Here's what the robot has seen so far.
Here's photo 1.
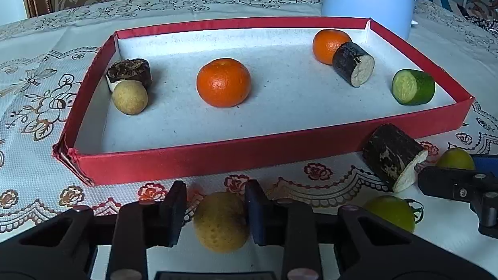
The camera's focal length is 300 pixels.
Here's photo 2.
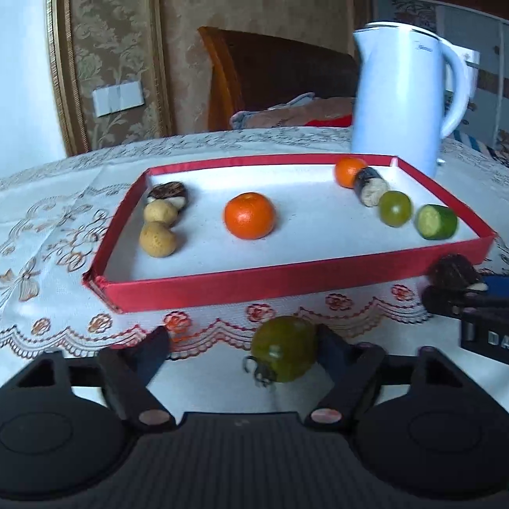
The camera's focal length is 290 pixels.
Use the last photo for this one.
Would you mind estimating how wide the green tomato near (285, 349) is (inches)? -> approx. 1.2 in
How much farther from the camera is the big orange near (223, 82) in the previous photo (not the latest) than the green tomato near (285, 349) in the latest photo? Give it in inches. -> 4.1 in
